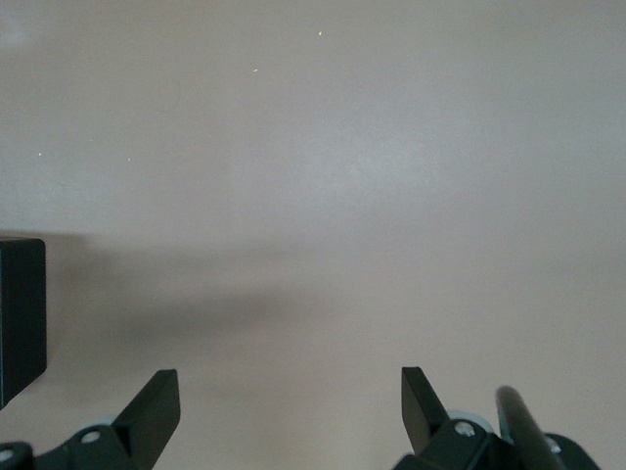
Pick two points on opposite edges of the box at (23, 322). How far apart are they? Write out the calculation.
True span: about 21.6 cm
Edges: (23, 239), (23, 389)
Span in pixels = 389 - 239 = 150 px
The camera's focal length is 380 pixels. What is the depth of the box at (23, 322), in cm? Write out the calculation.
Depth = focal length * true span / span in pixels = 380 * 21.6 / 150 = 54.7 cm
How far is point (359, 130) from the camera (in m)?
0.592
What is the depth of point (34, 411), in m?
0.622
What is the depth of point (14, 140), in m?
0.582
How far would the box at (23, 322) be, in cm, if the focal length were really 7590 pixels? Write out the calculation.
Depth = focal length * true span / span in pixels = 7590 * 21.6 / 150 = 1093.0 cm
